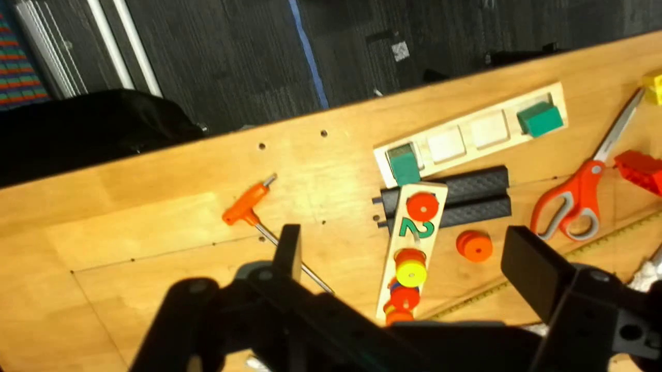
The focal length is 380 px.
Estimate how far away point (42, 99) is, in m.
1.214
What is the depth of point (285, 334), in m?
0.098
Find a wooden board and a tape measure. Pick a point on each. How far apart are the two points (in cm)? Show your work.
Wooden board: pixel (483, 132), depth ≈ 44.5 cm
Tape measure: pixel (445, 310), depth ≈ 53.5 cm
Gap in the image plane ≈ 23.9 cm
Depth gap = 53.5 - 44.5 = 9.0 cm
Distance = √(gap in the image plane² + depth gap²) = √(23.9² + 9.0²) = 25.5 cm
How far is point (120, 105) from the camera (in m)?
1.226
